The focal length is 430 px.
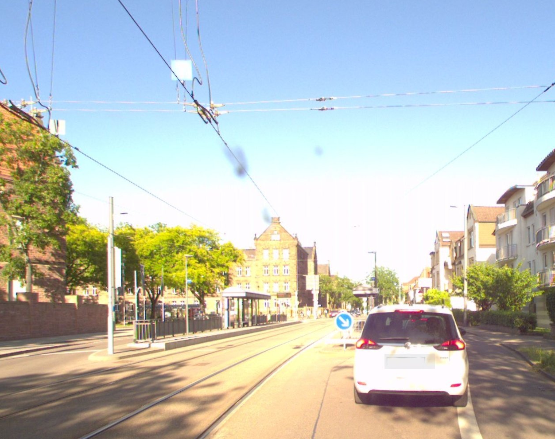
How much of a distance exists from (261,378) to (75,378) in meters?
4.93

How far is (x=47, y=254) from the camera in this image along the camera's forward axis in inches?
1719

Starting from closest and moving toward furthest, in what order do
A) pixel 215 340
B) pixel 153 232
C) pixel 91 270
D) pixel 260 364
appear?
1. pixel 260 364
2. pixel 215 340
3. pixel 91 270
4. pixel 153 232

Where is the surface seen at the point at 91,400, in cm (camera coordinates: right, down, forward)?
(-327, 327, 836)

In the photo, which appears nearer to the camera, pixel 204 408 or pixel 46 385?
pixel 204 408

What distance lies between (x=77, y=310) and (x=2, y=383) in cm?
2364

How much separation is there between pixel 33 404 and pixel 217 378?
339 centimetres

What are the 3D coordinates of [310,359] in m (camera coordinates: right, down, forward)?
(1.02, 4.21, 12.89)

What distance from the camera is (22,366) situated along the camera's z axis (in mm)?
14458

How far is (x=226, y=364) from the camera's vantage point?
41.8 ft

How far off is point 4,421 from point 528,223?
33593mm

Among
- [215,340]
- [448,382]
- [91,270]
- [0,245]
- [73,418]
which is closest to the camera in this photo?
[448,382]

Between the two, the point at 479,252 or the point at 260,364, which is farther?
the point at 479,252

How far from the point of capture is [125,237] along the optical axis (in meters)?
62.0

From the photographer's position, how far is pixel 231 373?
36.0ft

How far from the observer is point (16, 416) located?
7.38 metres

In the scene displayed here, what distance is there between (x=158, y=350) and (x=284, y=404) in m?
12.4

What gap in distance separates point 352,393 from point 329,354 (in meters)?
7.10

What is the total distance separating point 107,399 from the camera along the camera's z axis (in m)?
8.37

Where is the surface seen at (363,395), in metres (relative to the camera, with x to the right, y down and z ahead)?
(1.25, 2.55, 5.96)

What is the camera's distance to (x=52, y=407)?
310 inches

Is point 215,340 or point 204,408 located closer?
point 204,408

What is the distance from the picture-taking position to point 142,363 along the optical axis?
14.4m
